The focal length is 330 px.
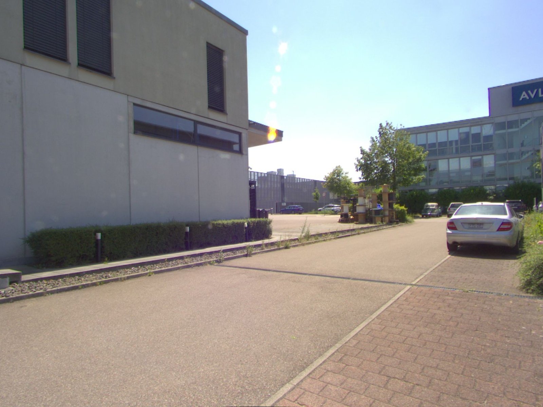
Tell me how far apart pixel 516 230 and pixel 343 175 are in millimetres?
39869

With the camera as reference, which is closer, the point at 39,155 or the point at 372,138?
the point at 39,155

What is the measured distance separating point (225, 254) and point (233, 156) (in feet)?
17.7

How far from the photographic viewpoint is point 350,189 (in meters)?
47.7

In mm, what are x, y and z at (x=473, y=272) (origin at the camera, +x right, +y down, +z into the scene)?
(4299, 1427, 7287)

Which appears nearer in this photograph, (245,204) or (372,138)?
(245,204)

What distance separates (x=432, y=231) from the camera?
18847mm

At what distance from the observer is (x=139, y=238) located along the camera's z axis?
9237 mm

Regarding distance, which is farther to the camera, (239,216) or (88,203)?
(239,216)

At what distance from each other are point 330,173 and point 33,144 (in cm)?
4352

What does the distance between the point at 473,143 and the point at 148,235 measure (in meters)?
50.4

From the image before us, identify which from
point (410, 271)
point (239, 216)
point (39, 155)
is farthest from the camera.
point (239, 216)

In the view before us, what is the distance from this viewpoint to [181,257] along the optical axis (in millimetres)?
9131

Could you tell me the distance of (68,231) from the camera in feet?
25.2

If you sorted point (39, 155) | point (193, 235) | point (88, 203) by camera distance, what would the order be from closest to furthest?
1. point (39, 155)
2. point (88, 203)
3. point (193, 235)

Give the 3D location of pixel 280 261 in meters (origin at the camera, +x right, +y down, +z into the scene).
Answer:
(0.25, 1.59, 9.49)

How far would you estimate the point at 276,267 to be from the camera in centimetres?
840

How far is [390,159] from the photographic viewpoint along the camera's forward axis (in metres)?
37.2

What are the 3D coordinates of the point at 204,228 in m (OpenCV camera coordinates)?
(-2.29, 0.80, 11.18)

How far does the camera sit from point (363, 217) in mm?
26540

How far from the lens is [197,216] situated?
41.2 feet

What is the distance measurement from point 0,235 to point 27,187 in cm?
127

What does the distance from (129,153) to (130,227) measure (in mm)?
2669
